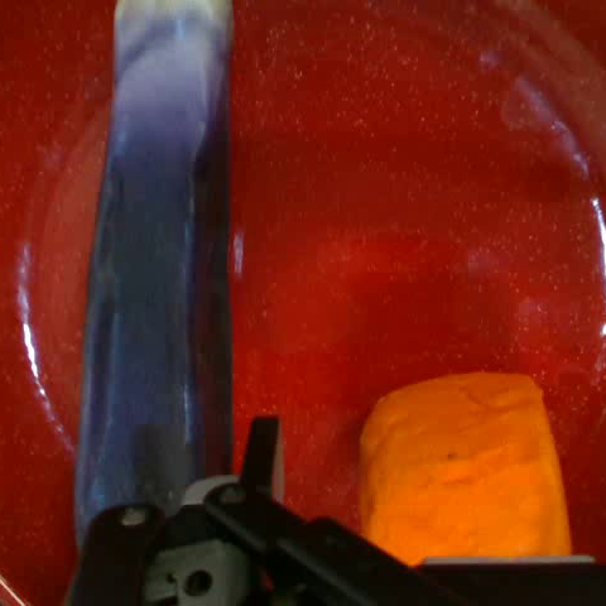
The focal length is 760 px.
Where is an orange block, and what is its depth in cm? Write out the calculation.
Location: (463, 466)
Edge pixels: (360, 474), (559, 461)
Apparent span = √((559 - 360)² + (474 - 461)²) = 199 px
Physical span ≈ 4.7 cm
Depth = focal length · physical span / apparent span = 760 · 4.7 / 199 = 17.9 cm
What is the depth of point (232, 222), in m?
0.231
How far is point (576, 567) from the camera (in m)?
0.108
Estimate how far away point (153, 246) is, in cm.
19.9
